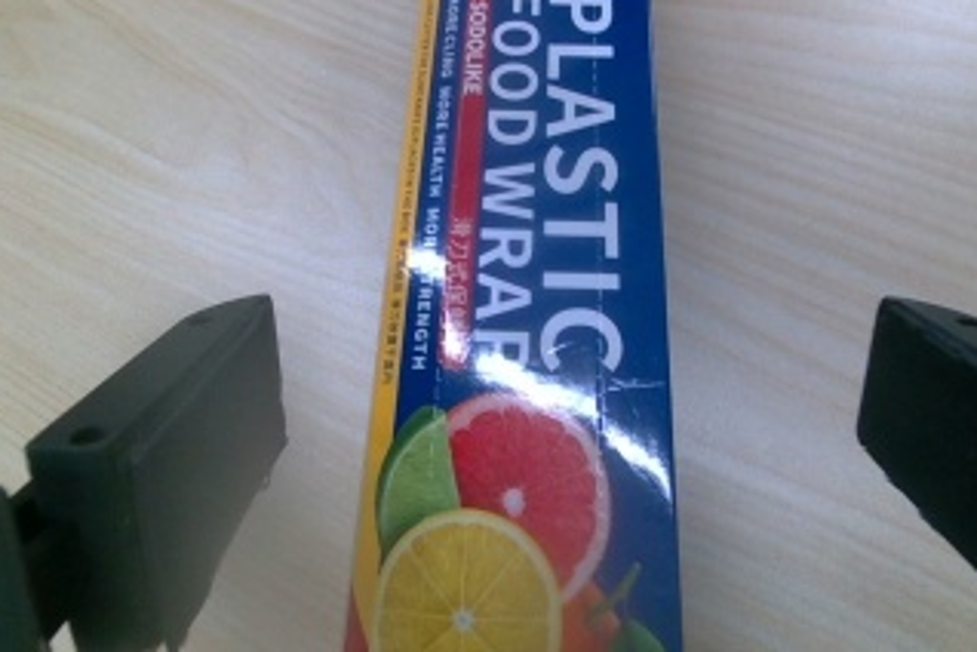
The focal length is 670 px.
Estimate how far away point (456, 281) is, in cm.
12.1
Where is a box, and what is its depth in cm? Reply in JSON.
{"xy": [517, 542], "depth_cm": 10.2}
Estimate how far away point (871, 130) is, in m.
0.189
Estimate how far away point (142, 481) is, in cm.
6.2
